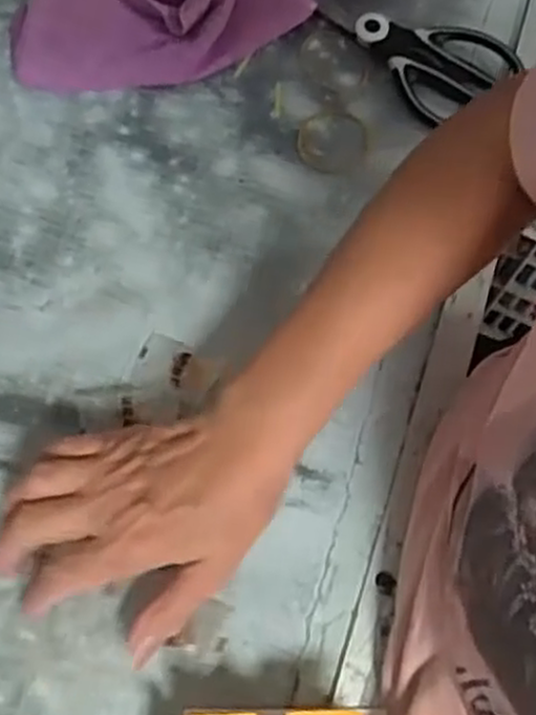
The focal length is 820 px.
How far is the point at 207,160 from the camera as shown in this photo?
0.55 m

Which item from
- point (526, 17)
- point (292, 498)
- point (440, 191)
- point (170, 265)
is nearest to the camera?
point (440, 191)

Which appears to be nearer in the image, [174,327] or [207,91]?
[174,327]

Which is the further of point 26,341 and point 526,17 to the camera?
point 526,17

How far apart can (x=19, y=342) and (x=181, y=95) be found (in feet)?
0.68

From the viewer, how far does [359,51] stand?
0.58 meters

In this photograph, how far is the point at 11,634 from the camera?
44.3 cm

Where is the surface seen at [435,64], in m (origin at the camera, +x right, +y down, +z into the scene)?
(0.122, -0.213, 0.573)

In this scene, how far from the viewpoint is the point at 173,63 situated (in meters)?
0.56

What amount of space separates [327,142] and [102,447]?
26.5cm

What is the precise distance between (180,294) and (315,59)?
20.8 centimetres

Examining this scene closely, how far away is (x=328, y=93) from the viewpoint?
22.42 inches

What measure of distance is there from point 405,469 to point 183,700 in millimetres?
169

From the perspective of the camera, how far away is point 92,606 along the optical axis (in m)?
0.45

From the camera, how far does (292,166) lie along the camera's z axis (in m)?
0.55

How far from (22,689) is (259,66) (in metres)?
0.42

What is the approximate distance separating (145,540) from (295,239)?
8.63 inches

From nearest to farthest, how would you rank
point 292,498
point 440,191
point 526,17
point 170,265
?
1. point 440,191
2. point 292,498
3. point 170,265
4. point 526,17

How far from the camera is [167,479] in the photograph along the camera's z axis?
407mm

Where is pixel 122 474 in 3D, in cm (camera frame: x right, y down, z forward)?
(-7.2, 5.7, 41.5)

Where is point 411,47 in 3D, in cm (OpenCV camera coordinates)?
(10.5, -22.6, 57.5)

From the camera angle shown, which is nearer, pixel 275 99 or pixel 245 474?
pixel 245 474

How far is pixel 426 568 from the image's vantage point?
0.42 metres
